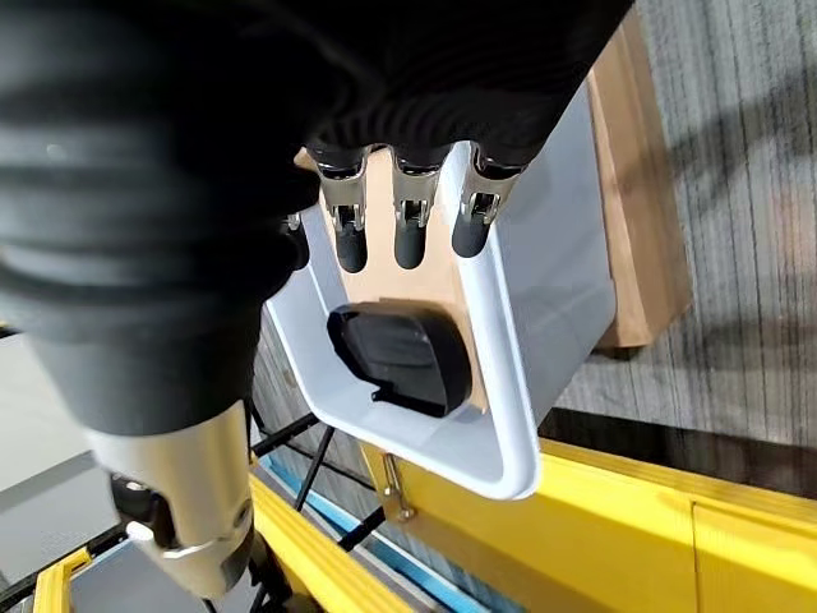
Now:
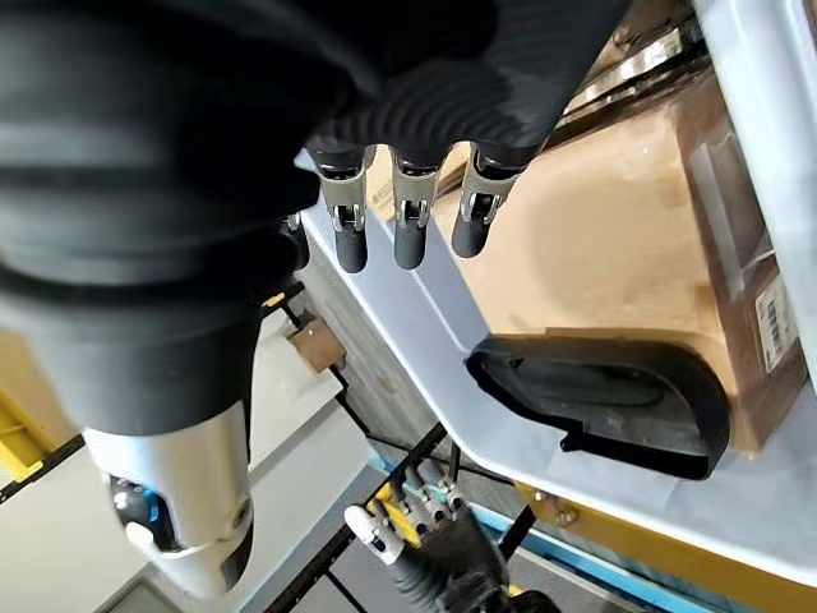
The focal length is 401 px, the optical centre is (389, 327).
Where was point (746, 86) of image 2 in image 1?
hidden
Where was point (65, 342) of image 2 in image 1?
on the gripper
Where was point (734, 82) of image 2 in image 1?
hidden
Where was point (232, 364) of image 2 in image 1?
on the gripper
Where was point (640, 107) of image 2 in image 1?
hidden
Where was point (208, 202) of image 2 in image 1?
on the gripper
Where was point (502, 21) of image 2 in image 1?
on the gripper
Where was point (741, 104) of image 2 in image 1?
hidden
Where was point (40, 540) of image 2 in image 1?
out of view
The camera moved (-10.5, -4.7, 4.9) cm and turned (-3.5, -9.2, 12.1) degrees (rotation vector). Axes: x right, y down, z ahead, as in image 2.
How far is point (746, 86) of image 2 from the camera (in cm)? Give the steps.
In image 1: hidden, so can't triangulate
Depth by eye ≈ 14.5 cm
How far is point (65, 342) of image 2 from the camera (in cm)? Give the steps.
In image 1: it moves with the camera, so can't triangulate
Depth by eye ≈ 5.2 cm
